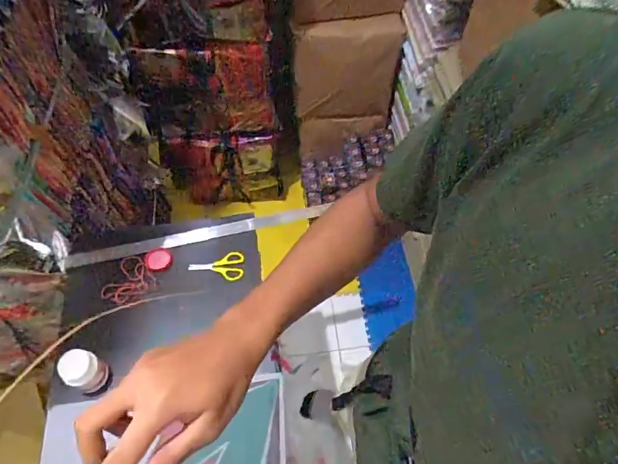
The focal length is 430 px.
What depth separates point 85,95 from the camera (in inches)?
48.42

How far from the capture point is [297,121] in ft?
5.494

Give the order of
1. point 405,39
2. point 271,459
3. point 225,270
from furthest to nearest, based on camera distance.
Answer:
1. point 405,39
2. point 225,270
3. point 271,459

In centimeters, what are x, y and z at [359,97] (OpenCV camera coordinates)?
(20.1, -53.9, 171.8)

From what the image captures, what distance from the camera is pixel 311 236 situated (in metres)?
0.468

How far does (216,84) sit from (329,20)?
42.0 centimetres

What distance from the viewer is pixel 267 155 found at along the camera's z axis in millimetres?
1719

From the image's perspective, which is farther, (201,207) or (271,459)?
(201,207)

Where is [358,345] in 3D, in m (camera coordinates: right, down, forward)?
(0.180, 0.413, 1.562)

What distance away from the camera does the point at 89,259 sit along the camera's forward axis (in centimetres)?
91.3

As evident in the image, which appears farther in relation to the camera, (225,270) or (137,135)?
(137,135)

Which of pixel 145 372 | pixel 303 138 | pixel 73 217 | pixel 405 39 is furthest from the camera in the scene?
pixel 303 138

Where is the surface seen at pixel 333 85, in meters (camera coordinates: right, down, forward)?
(0.092, -0.544, 1.599)

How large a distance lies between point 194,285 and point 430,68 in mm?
987

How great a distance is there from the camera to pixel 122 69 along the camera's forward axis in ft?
4.475

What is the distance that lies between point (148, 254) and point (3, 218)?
26.8 cm

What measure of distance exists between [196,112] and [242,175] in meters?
0.327

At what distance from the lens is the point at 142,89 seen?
1.442 metres

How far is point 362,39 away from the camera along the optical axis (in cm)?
147.5

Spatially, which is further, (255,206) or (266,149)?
(255,206)

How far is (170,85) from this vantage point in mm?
1440

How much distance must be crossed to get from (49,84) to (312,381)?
3.873 feet

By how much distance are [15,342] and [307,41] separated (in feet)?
3.836
